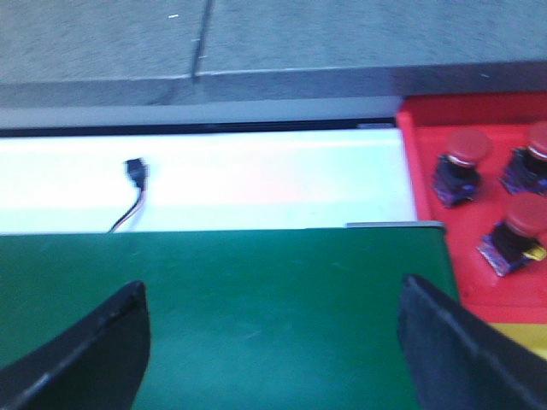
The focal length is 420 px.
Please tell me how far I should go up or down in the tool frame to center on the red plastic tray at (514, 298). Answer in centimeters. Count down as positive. 13.8
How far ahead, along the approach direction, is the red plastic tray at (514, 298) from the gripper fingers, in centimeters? 21.1
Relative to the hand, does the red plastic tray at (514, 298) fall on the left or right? right
